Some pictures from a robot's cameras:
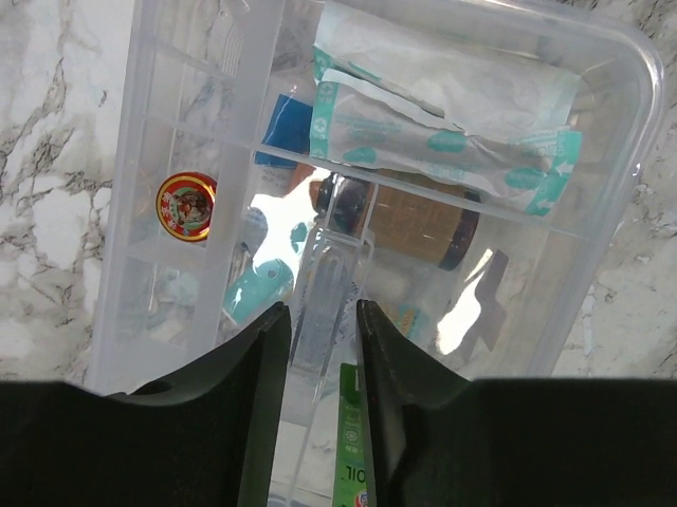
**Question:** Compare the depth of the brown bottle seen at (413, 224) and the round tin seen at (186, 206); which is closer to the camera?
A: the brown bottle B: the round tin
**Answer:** B

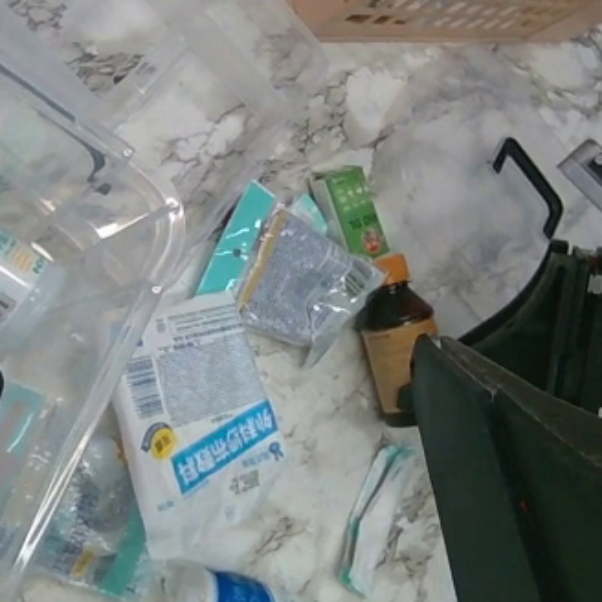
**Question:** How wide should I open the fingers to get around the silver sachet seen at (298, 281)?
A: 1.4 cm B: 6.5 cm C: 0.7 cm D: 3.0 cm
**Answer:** B

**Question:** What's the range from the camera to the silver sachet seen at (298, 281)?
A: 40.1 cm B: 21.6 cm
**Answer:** A

